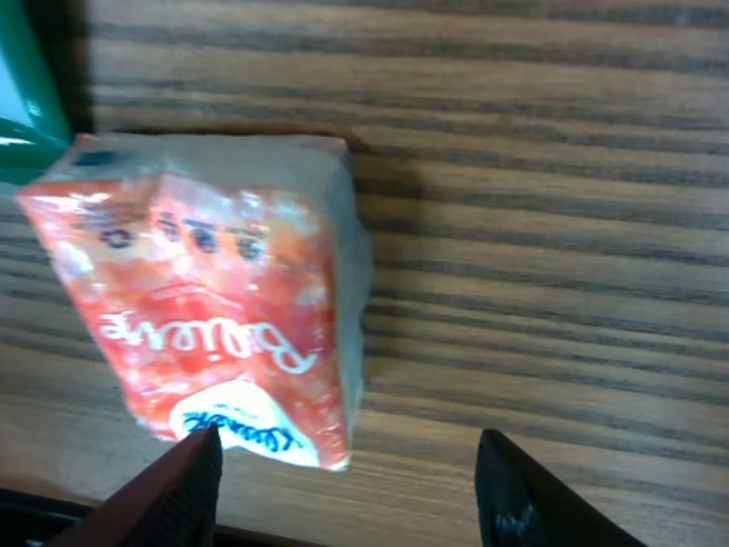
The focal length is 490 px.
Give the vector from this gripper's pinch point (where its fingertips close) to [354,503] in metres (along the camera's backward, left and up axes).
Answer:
(-0.081, 0.000, -0.048)

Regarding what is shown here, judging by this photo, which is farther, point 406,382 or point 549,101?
point 406,382

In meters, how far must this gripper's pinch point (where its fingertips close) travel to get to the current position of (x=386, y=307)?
0.034

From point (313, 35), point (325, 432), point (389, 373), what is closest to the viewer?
point (313, 35)

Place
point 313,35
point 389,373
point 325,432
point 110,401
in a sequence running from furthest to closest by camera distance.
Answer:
point 110,401, point 389,373, point 325,432, point 313,35

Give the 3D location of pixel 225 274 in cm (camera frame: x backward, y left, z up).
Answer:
(-8.0, 2.3, 0.0)

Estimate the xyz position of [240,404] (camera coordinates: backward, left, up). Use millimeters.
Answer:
(-104, 26, -28)

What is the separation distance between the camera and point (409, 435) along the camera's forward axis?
5.68 inches

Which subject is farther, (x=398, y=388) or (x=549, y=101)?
(x=398, y=388)

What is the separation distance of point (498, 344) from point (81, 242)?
3.51 inches

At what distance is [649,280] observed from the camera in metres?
0.099

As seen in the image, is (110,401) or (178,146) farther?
(110,401)

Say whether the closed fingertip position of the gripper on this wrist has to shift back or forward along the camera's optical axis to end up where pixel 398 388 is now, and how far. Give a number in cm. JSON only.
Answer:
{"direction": "forward", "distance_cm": 3.7}

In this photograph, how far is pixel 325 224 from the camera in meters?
0.073

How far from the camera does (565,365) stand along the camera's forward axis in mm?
117

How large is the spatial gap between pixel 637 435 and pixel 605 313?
0.044m

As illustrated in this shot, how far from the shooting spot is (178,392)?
104 millimetres

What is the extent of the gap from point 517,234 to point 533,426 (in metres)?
0.062

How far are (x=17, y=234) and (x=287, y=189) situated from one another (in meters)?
0.090

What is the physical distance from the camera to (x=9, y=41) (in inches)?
3.07

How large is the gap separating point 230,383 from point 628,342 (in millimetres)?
86

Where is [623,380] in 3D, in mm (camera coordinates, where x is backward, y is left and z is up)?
(-117, -61, -25)

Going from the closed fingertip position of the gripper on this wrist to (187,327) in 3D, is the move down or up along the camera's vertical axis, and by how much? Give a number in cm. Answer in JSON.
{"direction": "up", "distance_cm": 2.5}

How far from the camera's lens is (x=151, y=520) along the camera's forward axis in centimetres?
6.2

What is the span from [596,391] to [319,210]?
87 mm

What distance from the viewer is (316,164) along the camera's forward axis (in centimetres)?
8.0

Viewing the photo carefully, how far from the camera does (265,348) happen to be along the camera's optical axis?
9.0cm
